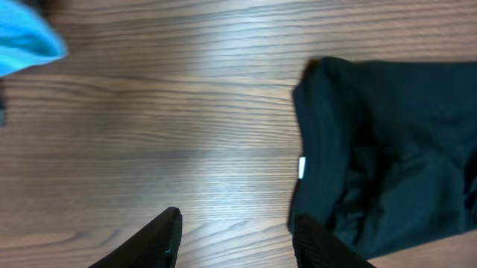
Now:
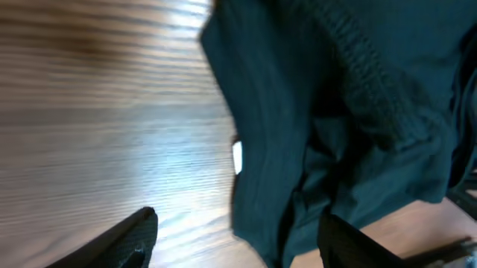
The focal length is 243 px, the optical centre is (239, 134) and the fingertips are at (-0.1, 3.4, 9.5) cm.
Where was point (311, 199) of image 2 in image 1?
[349, 210]
